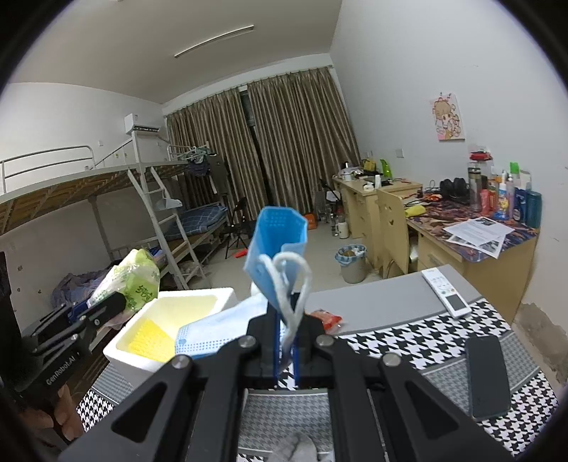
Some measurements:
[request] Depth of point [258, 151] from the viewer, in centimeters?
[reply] 371.5 centimeters.
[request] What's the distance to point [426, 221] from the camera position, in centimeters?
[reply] 79.9 centimeters.
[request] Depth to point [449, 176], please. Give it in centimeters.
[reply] 113.5 centimeters.
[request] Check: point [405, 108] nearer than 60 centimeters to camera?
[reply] No.
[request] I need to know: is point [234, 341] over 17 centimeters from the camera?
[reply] No.
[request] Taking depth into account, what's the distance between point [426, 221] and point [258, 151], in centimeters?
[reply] 347.6 centimeters.
